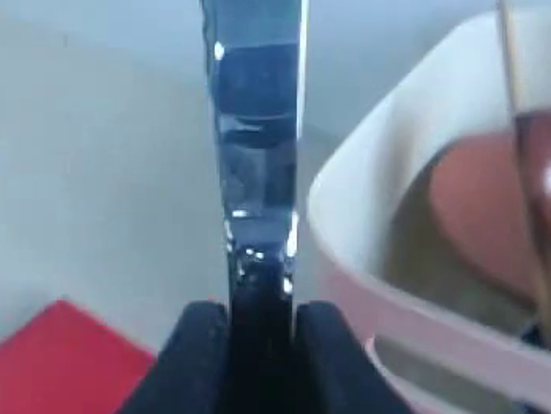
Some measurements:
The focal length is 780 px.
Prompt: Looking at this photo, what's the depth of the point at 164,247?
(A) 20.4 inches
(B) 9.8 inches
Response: A

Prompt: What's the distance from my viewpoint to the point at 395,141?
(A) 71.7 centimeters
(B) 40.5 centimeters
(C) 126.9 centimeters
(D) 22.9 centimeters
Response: B

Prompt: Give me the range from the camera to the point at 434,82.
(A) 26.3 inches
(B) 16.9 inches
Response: B

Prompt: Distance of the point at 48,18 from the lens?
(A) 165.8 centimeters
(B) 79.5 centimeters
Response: B

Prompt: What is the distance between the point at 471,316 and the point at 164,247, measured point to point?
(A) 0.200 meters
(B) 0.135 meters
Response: A

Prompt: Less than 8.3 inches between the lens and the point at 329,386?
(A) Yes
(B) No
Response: A

